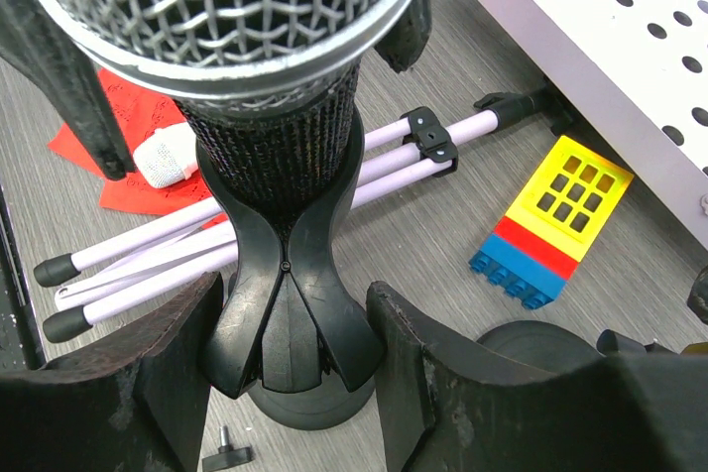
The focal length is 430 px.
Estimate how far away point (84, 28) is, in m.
0.064
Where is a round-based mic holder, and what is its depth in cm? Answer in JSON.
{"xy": [292, 334], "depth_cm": 11.9}
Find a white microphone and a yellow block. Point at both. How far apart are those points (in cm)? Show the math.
White microphone: pixel (164, 154), depth: about 36.3 cm
Yellow block: pixel (569, 197), depth: about 33.9 cm
Difference across the image: about 33.2 cm
Depth difference = 36.3 - 33.9 = 2.4 cm
Distance = sqrt(difference across the image^2 + depth difference^2) = sqrt(33.2^2 + 2.4^2) = 33.3 cm
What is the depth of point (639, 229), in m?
0.360
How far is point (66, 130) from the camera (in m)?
0.430
